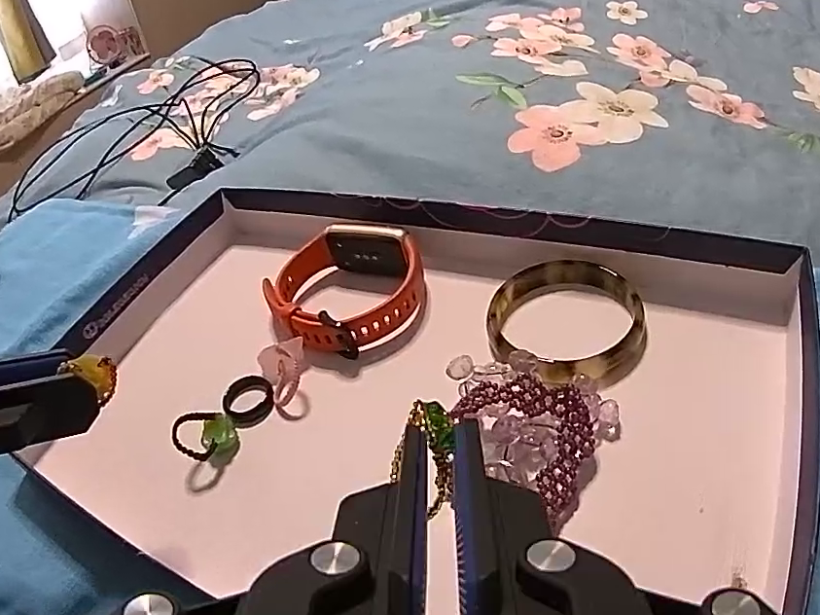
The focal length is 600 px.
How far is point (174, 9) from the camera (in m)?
2.204
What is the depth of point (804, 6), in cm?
79.9
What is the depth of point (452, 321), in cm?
24.9
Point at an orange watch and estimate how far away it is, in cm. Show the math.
Location: (353, 248)
Edges: (295, 334), (412, 239)
Span in pixels = √((412 - 295)² + (334 - 239)²) = 151 px
True span ≈ 6.5 cm
Depth = focal length × true span / span in pixels = 600 × 6.5 / 151 = 25.8 cm
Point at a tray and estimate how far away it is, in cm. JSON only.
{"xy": [704, 494], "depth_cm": 16.7}
